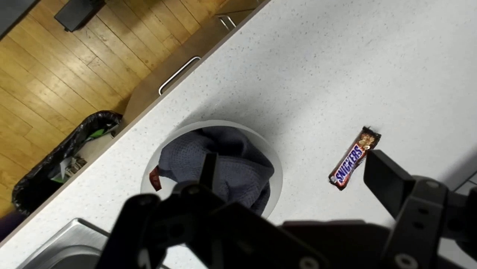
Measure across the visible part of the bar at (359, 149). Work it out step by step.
Physical size ≈ 12.4 cm
Opposite edges: (335, 185), (373, 131)
Apparent size = sqrt((373 - 335)^2 + (185 - 131)^2) = 66 px
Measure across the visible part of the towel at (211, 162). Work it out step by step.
Physical size ≈ 15.4 cm
Opposite edges: (161, 150), (271, 177)
Apparent size = sqrt((271 - 161)^2 + (177 - 150)^2) = 113 px
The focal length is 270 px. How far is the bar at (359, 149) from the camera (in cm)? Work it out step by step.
Depth = focal length * physical size / apparent size = 270 * 12.4 / 66 = 50.7 cm
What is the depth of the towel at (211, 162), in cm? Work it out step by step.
Depth = focal length * physical size / apparent size = 270 * 15.4 / 113 = 36.8 cm
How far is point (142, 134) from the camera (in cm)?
41.3
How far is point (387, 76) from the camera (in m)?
0.494
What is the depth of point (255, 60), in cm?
41.8
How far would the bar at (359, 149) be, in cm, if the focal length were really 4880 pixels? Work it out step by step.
Depth = focal length * physical size / apparent size = 4880 * 12.4 / 66 = 916.8 cm
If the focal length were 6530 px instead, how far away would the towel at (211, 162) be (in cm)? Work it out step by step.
Depth = focal length * physical size / apparent size = 6530 * 15.4 / 113 = 889.9 cm
